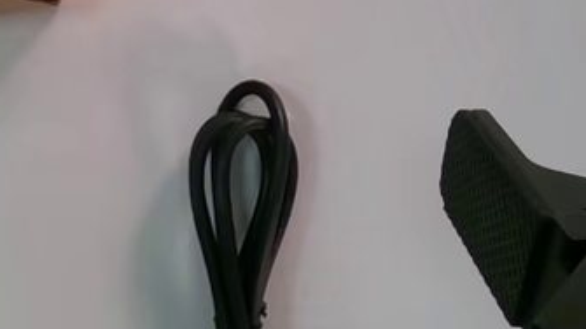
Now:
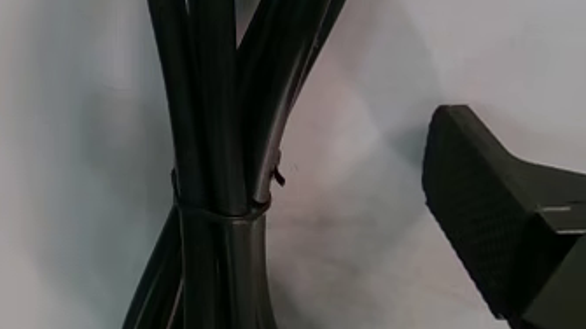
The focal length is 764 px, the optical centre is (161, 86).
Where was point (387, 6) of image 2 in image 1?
[308, 231]
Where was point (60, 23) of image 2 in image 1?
[151, 249]
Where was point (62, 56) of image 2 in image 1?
[152, 266]
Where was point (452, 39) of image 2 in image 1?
[340, 245]
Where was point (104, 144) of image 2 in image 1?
[175, 313]
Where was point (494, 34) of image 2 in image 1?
[358, 242]
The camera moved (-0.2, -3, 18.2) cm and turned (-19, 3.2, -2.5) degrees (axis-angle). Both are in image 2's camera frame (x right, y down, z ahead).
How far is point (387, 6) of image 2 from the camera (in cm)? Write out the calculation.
Same point in image 1: (308, 231)
Lens distortion: small
Corrected for the turn = (308, 231) rotated by (19, -3.2, 2.5) degrees = (262, -20)
Shift in x = 262 − 387 = -125 px
Pixels from centre = 262 − 161 = 101 px
Depth = (focal length × move right − pixels from centre × move ahead) ÷ shift = (764 × (-0.2) − 101 × 18.2) ÷ (-125) = (-152.8 − 1838.2) ÷ (-125) = -1991 ÷ (-125) = 15.9 cm
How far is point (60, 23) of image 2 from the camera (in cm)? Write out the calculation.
Same point in image 1: (151, 249)
Lens distortion: small
Corrected for the turn = (151, 249) rotated by (19, -3.2, 2.5) degrees = (107, -9)
Shift in x = 107 − 60 = 47 px
Pixels from centre = 107 − 161 = -54 px
Depth = (focal length × move right − pixels from centre × move ahead) ÷ shift = (764 × (-0.2) − (-54) × 18.2) ÷ 47 = (-152.8 − (-982.8)) ÷ 47 = 830 ÷ 47 = 17.7 cm
